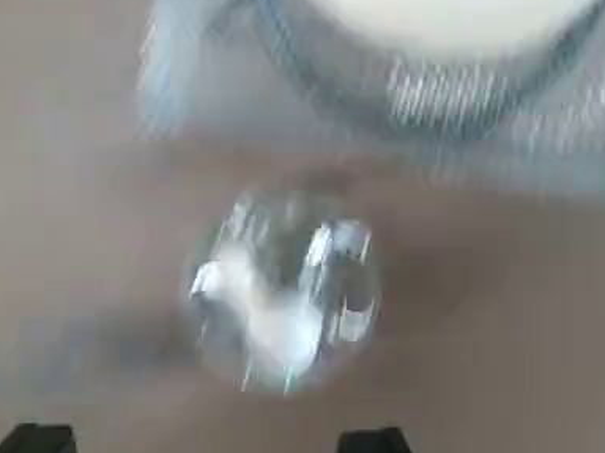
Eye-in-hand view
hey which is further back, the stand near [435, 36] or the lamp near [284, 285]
The lamp
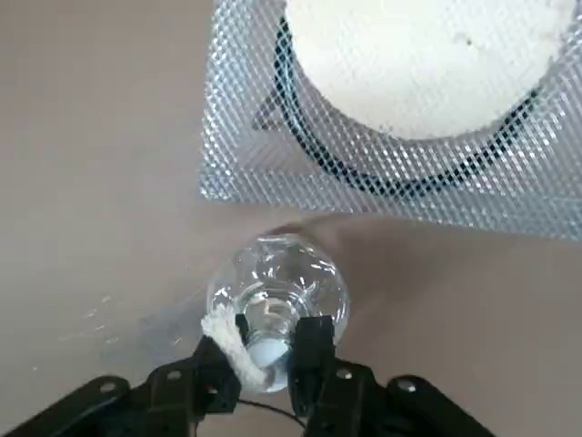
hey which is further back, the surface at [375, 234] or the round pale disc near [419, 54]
The surface at [375, 234]
